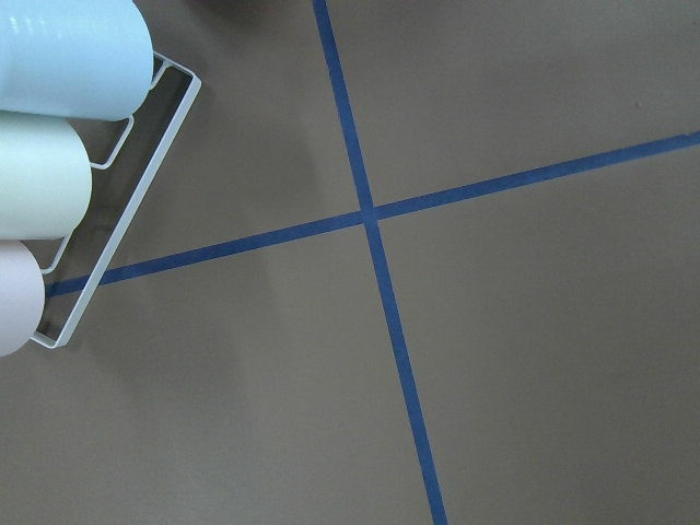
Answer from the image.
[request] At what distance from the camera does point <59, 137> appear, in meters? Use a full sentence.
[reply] Seen from the camera, point <59, 137> lies at a depth of 0.276 m.
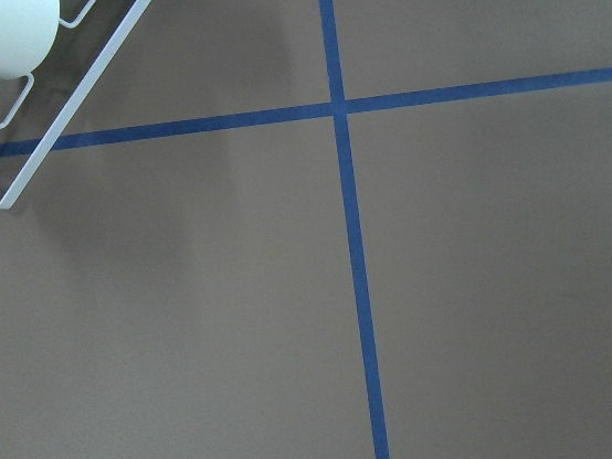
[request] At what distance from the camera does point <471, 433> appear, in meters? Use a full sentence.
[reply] Seen from the camera, point <471, 433> lies at a depth of 0.359 m.
